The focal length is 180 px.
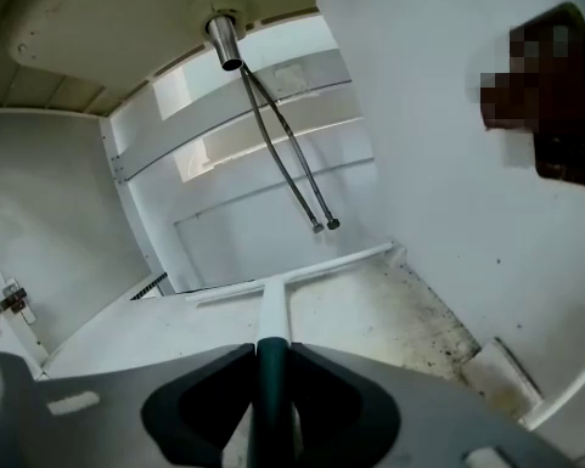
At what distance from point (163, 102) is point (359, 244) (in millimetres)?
690

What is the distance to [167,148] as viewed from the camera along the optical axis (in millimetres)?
391

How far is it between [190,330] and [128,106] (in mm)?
665

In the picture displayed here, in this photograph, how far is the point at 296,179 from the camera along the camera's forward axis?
440mm

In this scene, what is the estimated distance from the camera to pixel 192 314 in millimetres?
203

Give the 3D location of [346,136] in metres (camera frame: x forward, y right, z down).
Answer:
(0.401, 0.125, -0.224)

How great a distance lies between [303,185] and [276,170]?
7.4cm

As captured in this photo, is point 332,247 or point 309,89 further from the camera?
point 332,247

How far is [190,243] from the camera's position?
518 mm

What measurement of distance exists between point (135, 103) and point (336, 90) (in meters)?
0.556

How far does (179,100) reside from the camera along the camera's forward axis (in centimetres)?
47.3

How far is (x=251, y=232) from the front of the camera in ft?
1.628

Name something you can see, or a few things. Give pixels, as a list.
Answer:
- blade (337,264)
- stained cabinet floor (405,319)
- white stem (273,303)

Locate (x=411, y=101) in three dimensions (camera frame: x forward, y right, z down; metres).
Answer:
(0.103, 0.082, -0.091)

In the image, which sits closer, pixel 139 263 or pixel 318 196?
pixel 318 196

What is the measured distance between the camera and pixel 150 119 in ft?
1.295

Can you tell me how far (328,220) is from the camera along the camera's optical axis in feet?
1.210

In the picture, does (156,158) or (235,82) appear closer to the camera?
(235,82)
